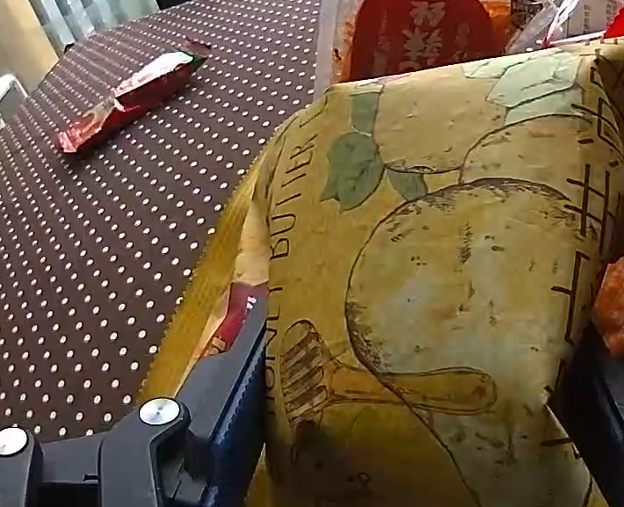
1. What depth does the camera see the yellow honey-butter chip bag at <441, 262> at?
Approximately 3.2 inches.
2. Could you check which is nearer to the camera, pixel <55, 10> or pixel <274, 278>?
Pixel <274, 278>.
